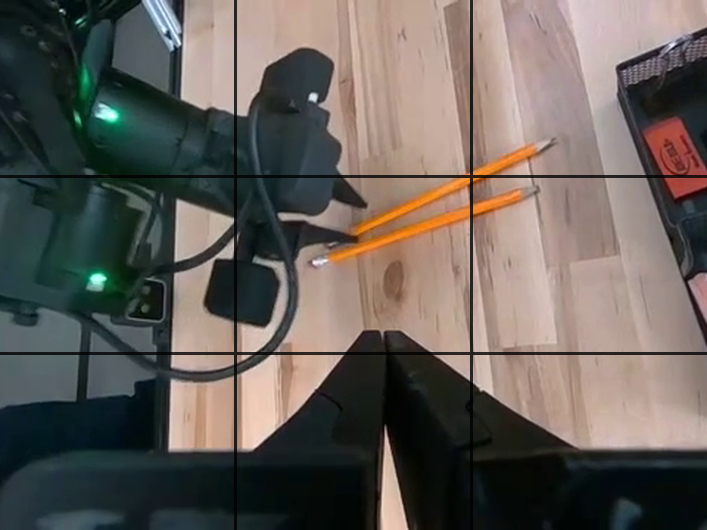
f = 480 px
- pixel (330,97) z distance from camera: 43.0 cm
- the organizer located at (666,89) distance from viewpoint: 28.1 cm
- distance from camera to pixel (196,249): 47.9 cm
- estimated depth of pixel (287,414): 38.8 cm
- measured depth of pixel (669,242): 28.0 cm
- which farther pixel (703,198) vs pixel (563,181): pixel (563,181)
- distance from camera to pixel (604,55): 31.9 cm
